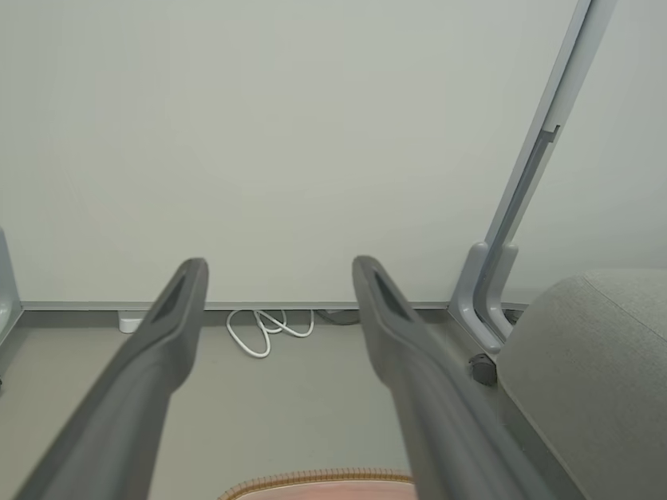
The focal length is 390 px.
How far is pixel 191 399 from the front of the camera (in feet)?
2.18

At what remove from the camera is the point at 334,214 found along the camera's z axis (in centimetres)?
76.1

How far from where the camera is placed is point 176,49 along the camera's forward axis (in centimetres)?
55.0

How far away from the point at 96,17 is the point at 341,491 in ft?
2.30

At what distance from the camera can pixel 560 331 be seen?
0.59 m

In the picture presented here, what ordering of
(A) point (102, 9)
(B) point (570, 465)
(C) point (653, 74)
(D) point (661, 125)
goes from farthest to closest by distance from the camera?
1. (D) point (661, 125)
2. (C) point (653, 74)
3. (B) point (570, 465)
4. (A) point (102, 9)

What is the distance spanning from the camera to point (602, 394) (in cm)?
51.9

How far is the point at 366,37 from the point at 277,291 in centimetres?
50.1

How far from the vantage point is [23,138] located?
0.55m

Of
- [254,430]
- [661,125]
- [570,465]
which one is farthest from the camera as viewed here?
[661,125]

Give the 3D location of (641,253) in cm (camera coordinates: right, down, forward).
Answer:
(77.1, 0.7, 103.3)

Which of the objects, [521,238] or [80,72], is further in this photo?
[521,238]

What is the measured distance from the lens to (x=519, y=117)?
2.510 feet

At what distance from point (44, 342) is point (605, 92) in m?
1.19

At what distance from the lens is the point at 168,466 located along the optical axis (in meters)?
0.56

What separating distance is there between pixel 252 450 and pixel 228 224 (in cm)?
38.6

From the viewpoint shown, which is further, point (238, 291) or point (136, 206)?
point (238, 291)

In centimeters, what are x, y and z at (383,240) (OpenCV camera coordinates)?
(10.3, -2.1, 82.4)

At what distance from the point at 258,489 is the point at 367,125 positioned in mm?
570

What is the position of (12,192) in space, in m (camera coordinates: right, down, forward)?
(-0.527, -0.094, 0.579)

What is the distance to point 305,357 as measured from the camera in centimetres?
81.5

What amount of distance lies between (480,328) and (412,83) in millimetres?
552

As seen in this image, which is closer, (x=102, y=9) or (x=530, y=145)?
(x=102, y=9)
